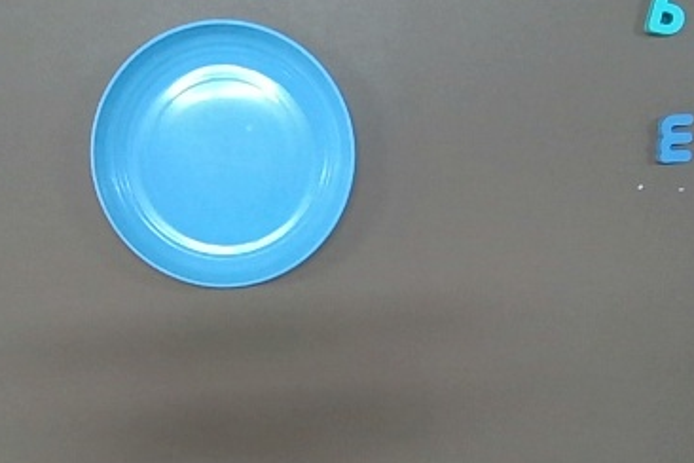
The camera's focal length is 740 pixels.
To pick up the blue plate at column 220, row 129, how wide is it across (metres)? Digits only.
0.196
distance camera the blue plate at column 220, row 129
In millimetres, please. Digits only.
562
